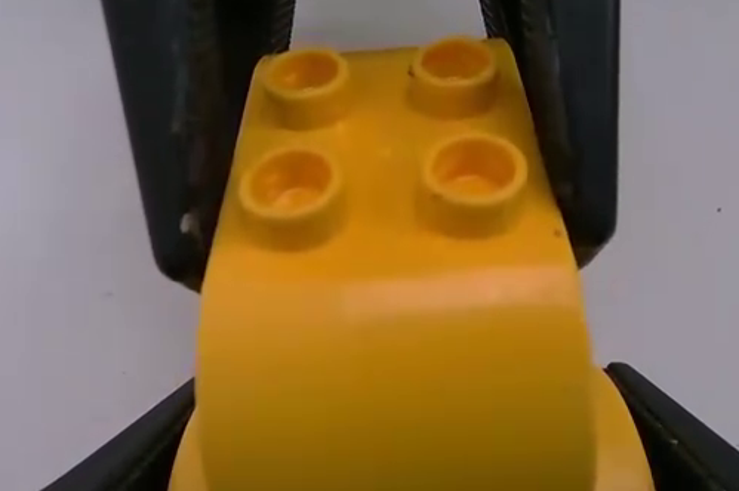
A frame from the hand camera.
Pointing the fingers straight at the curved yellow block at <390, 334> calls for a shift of 0.002 m left and 0.038 m up.
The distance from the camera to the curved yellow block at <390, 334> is 0.053 m.
